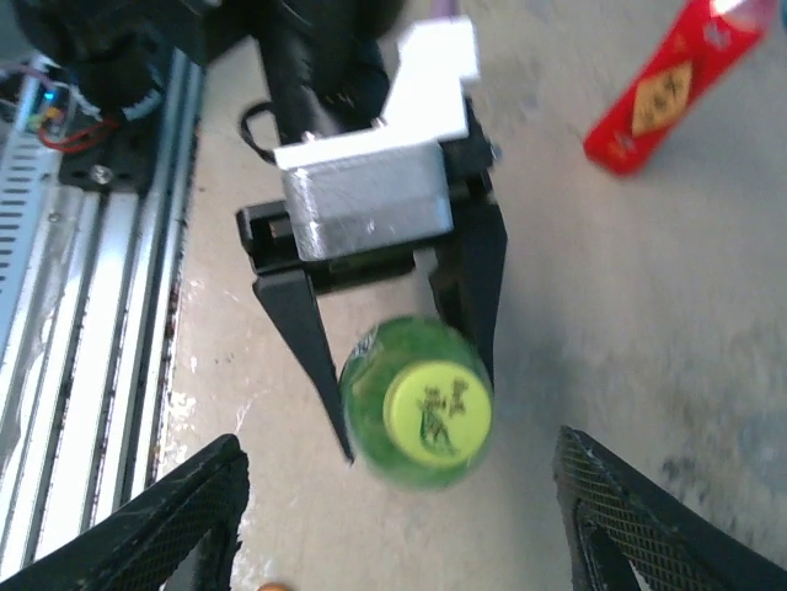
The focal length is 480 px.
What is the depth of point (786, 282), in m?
0.467
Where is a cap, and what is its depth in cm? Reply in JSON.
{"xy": [438, 403], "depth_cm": 13.6}
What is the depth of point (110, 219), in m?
0.391
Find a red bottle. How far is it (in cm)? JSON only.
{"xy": [715, 31], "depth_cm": 33.6}
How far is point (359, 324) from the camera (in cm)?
38.8
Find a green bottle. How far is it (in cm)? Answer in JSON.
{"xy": [413, 382], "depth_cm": 13.6}
